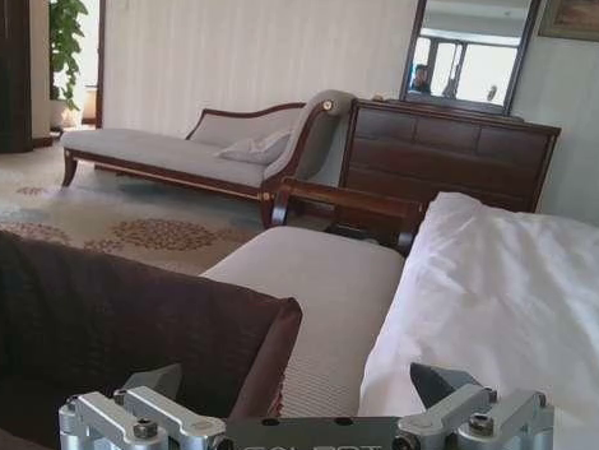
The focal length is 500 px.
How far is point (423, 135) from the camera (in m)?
2.93
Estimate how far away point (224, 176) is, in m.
3.11
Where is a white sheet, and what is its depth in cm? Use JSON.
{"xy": [557, 306], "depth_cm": 77.9}
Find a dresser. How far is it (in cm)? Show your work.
Location: (408, 151)
Opposite edges: (346, 142), (545, 171)
Size in pixels = sqrt((545 - 346)**2 + (171 - 142)**2) = 201 px
True size ~ 113.0 cm
Depth = focal length * true size / size in pixels = 500 * 113.0 / 201 = 281.1 cm
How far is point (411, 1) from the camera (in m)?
3.17
